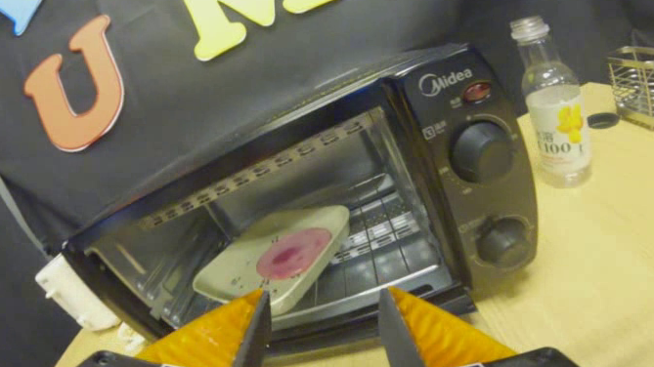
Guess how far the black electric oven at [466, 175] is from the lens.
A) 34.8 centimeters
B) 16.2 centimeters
B
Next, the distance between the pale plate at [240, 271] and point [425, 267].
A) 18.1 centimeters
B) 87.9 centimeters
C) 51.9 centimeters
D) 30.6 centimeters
A
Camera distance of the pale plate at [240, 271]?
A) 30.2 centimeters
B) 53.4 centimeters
A
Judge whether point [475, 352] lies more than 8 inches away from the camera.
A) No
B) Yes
A
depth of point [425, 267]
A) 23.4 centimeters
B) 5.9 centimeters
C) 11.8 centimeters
A
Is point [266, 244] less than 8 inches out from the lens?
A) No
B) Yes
A
